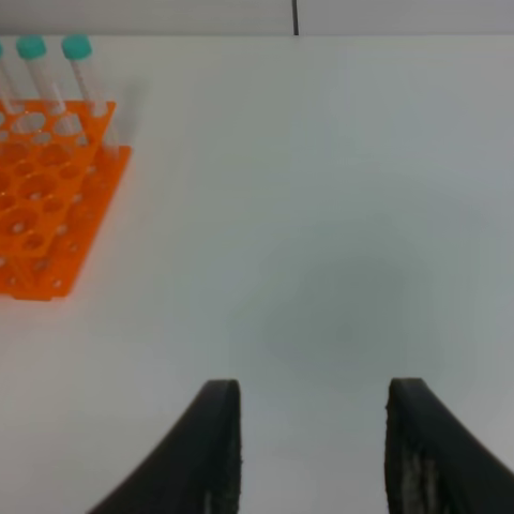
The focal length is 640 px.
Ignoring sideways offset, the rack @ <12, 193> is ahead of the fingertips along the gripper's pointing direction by 0.341 metres.
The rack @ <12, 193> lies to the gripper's left.
